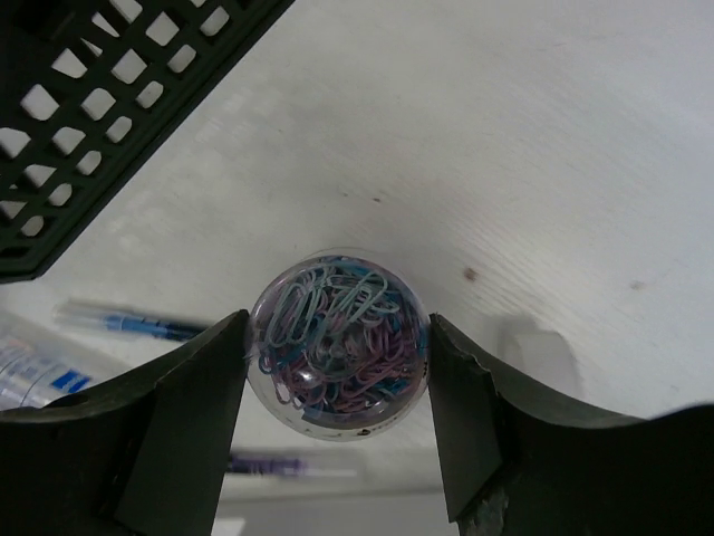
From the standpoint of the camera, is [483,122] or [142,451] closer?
[142,451]

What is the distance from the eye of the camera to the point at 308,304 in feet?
0.47

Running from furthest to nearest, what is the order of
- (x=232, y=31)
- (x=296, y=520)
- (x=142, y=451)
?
(x=296, y=520) > (x=232, y=31) > (x=142, y=451)

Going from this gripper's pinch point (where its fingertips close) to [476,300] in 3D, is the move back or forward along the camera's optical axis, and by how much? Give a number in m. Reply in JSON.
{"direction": "forward", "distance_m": 0.068}

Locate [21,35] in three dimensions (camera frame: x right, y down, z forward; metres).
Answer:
(-0.105, -0.075, 0.135)

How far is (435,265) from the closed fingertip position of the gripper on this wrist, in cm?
8.6

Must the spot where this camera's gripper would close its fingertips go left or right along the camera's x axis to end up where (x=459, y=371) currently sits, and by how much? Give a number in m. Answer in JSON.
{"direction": "right", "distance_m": 0.030}

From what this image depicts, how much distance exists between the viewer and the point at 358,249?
224 mm

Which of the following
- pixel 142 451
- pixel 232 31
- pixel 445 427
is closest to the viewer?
pixel 142 451

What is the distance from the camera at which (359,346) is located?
0.464 ft

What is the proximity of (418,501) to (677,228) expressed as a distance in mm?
184

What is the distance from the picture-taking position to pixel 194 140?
23.3 centimetres

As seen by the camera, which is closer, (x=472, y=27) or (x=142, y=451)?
(x=142, y=451)

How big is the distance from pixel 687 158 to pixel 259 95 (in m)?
0.21

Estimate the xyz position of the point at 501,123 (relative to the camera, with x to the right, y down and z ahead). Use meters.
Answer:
(0.070, -0.073, 0.210)

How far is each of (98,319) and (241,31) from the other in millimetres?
174

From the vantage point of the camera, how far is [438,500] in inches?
8.82

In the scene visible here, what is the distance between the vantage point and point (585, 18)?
7.96 inches

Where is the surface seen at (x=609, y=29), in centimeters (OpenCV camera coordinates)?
(11.7, -11.4, 20.1)

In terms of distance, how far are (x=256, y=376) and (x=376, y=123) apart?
0.459 feet

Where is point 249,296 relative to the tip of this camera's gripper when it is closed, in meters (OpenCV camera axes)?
(-0.052, -0.005, 0.085)

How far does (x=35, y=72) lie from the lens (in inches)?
5.83

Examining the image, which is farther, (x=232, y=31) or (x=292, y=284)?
(x=232, y=31)

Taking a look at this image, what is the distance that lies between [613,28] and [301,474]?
26.9 centimetres

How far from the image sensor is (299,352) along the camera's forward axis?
0.14 metres

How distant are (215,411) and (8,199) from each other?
5.65 inches

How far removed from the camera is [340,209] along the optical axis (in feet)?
0.73
